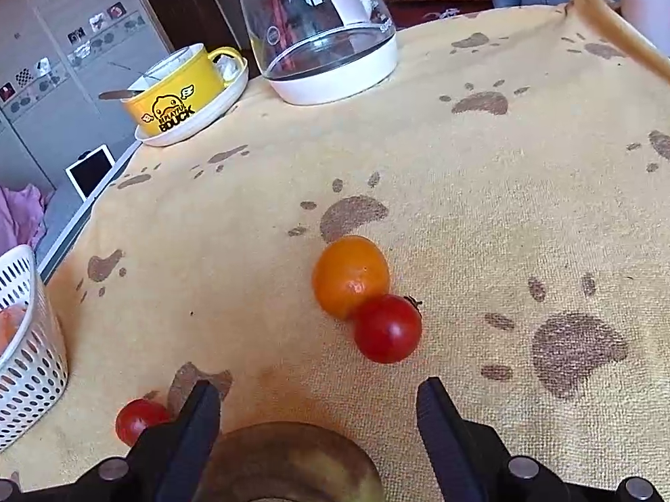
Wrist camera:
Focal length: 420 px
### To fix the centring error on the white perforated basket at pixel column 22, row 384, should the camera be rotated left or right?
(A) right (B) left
(B)

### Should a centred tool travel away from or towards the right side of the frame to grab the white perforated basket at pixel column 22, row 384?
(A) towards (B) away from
(B)

